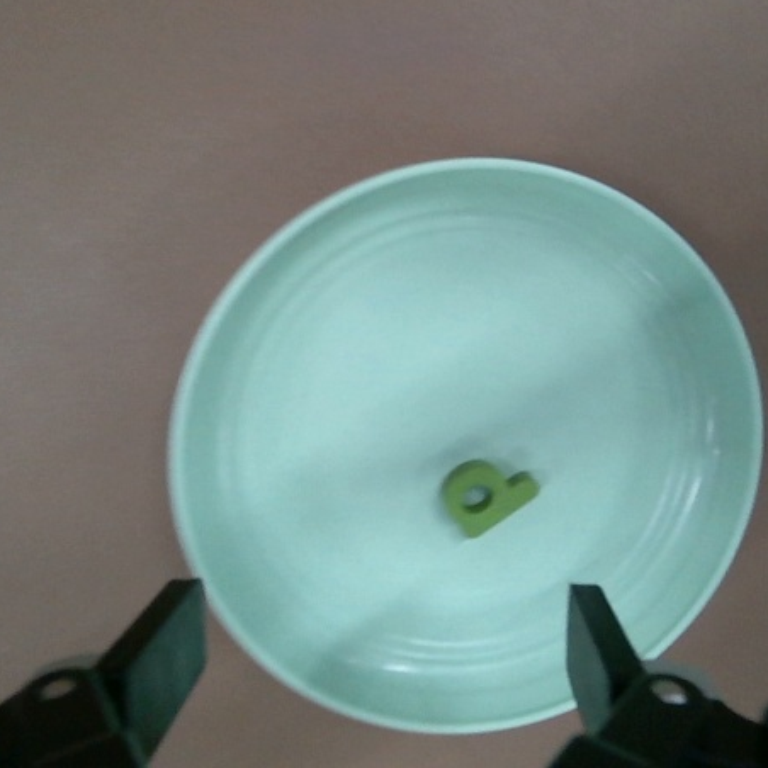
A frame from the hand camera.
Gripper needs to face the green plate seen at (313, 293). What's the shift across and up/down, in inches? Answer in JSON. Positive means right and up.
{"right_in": -1.1, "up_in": 3.0}
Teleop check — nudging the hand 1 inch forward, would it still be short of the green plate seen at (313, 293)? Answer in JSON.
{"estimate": true}
